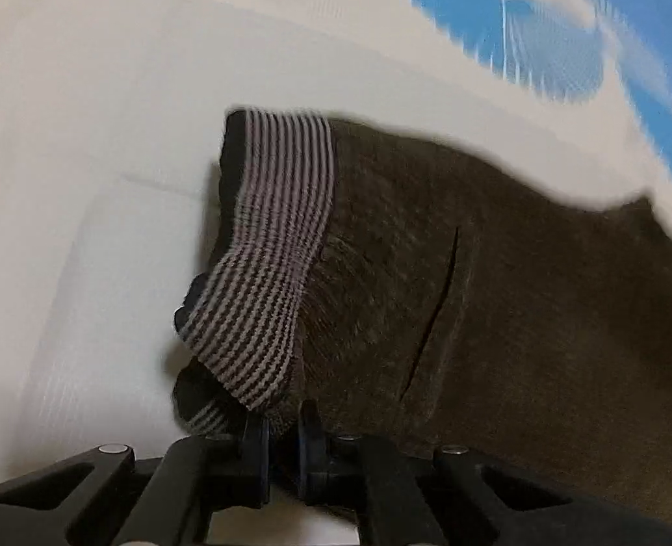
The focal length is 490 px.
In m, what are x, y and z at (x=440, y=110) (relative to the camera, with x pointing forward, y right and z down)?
(0.319, 0.074, -0.113)

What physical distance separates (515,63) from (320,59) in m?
0.19

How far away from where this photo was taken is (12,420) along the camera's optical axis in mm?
178

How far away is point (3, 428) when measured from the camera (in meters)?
0.18

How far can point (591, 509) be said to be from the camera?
0.07 metres

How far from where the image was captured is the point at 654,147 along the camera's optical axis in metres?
0.43

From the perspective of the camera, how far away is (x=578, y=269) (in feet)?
0.85

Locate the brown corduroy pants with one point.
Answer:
(524, 330)

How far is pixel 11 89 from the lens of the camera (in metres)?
0.22

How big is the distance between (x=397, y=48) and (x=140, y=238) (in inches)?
8.92

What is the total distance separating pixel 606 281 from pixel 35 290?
0.32 meters

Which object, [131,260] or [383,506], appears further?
[131,260]

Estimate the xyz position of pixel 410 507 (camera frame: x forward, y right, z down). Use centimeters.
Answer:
(7.3, 1.3, 3.9)

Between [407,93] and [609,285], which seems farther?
[407,93]

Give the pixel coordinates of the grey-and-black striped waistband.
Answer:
[271, 265]

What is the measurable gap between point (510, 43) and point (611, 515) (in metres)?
0.41

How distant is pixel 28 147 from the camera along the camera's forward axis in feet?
0.70

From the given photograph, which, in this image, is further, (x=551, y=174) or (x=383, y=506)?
(x=551, y=174)

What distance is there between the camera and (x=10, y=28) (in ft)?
0.74
